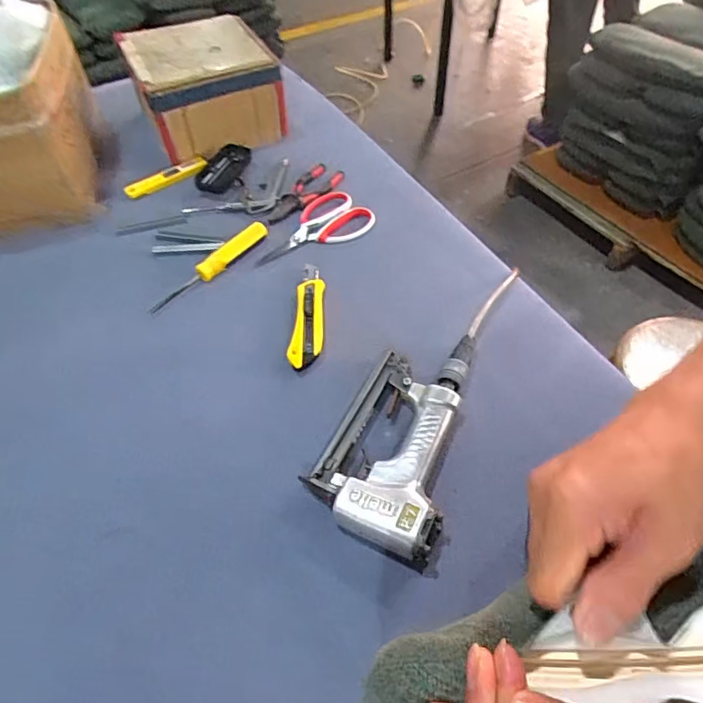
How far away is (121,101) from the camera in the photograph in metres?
0.96

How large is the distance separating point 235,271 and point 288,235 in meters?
0.10

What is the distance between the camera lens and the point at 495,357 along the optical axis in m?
0.59

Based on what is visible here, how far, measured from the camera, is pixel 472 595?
443 mm

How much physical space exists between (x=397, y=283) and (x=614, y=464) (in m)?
0.47

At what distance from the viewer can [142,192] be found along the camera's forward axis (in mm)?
787

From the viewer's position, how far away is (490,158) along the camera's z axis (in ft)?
7.25

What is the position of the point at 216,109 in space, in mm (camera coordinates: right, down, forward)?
(-214, -383, 791)

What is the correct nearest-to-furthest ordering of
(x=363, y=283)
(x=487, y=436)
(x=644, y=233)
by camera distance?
1. (x=487, y=436)
2. (x=363, y=283)
3. (x=644, y=233)

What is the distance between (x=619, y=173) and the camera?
1.58m

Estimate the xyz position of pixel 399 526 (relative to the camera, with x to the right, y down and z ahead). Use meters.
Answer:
(0.042, 0.151, 0.435)

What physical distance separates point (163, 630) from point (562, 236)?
67.22 inches

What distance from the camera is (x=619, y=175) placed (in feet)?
5.20

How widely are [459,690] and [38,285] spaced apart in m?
0.68

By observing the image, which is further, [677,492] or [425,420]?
[425,420]

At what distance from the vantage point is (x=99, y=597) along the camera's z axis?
0.44m

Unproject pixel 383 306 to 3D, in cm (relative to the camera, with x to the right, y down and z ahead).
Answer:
(4.2, -5.9, 65.8)

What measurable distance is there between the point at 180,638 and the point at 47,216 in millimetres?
596

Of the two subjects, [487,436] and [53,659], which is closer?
[53,659]

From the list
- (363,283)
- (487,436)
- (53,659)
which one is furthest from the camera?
(363,283)

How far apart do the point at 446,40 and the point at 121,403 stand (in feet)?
7.78

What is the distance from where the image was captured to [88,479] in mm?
505

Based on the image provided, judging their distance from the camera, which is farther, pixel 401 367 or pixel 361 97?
pixel 361 97
